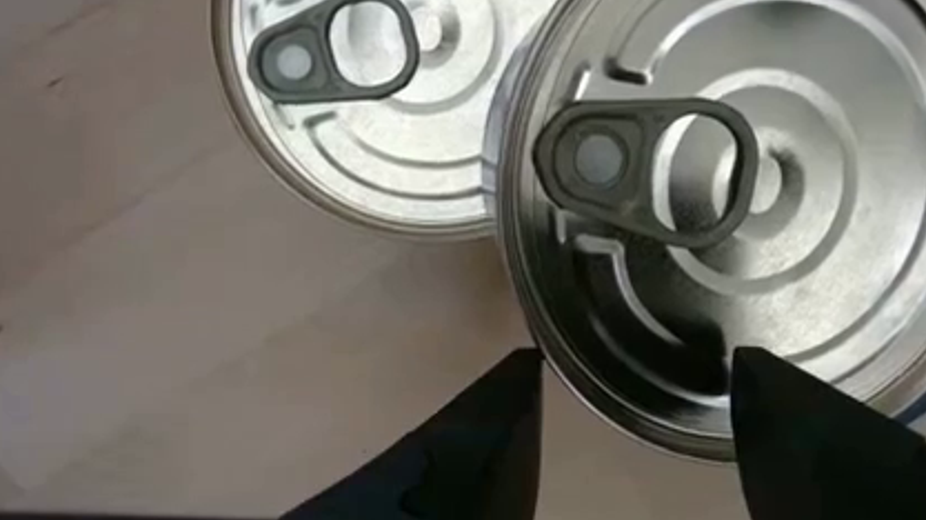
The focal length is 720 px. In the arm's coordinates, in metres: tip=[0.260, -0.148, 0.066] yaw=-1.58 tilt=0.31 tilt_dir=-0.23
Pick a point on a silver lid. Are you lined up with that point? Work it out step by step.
Silver lid: at (782, 1)
Where the gripper would land: (616, 377)
Error right in the image ≈ 0.022 m
Error up in the image ≈ 0.054 m
Image right, in the arm's axes = (cos(yaw), sin(yaw)) = (cos(-1.58), sin(-1.58)) = (-0.009, -1.000)
Image up, in the arm's axes = (-sin(yaw), cos(yaw)) = (1.000, -0.009)
Move = error right × image right + error up × image up = 0.022 × (-0.009, -1.000) + 0.054 × (1.000, -0.009) = (0.054, -0.022) m
New position = tip + move = (0.260, -0.148) + (0.054, -0.022) = (0.314, -0.170) m
Length of the move = √(0.054² + (-0.022)²) = 0.058 m
Lined up (within 0.02 m)? 0.058 ≥ 0.02, so no
